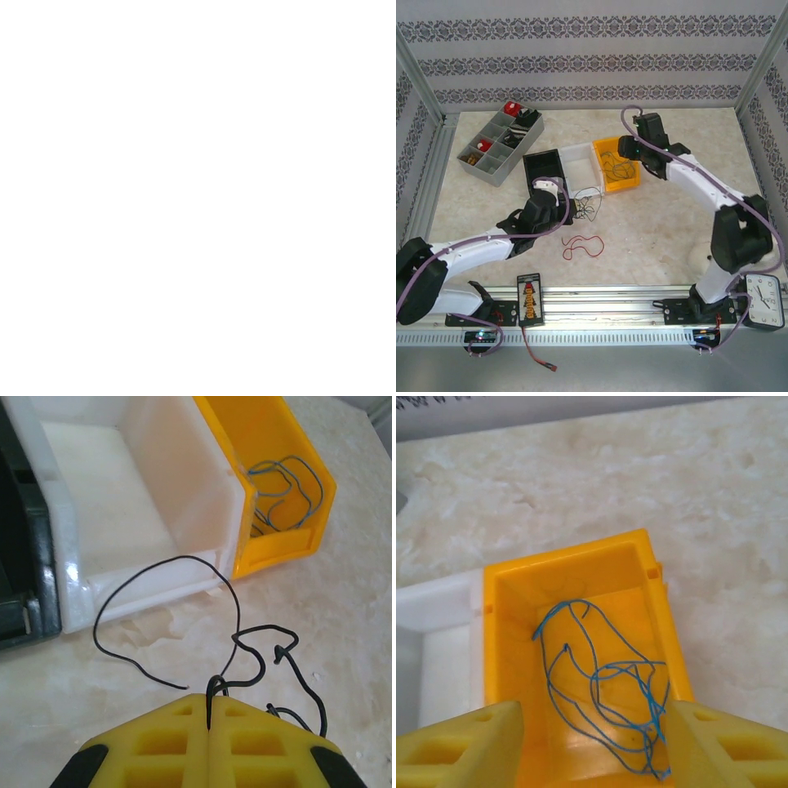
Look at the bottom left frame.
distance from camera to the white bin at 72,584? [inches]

6.1in.

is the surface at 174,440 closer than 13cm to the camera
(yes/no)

No.

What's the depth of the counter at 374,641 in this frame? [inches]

It's roughly 13.7in from the lens.

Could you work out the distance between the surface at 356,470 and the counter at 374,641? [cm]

Close to 31.4cm.

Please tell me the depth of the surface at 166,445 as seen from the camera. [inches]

Around 9.5in.

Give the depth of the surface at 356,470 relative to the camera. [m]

It's about 0.519m away.

